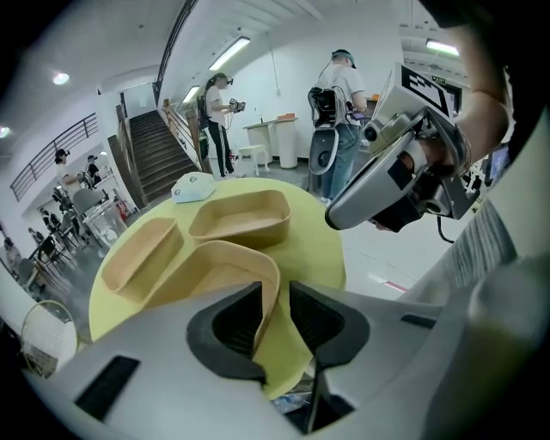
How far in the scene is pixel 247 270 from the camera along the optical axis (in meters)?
0.161

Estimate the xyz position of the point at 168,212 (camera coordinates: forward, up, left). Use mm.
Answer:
(335, 21, 331)

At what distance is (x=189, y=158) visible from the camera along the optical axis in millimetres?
2451

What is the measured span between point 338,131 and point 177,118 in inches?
140.13

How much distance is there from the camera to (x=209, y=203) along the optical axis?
249mm

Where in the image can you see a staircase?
(159, 155)

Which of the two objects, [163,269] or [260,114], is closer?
[163,269]

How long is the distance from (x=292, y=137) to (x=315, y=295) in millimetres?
2133

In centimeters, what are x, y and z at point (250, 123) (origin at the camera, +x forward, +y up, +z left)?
(240.0, 207.7, 53.0)

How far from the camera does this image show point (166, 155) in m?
2.233

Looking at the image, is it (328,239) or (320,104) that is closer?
(328,239)

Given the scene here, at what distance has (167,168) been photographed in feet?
7.054

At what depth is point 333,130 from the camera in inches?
36.79

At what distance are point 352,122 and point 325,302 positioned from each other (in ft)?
4.457

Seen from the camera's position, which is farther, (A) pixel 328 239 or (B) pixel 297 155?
(B) pixel 297 155

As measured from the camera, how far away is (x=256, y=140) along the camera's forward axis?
85.43 inches

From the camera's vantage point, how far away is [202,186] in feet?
1.173

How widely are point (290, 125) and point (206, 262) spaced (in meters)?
2.069
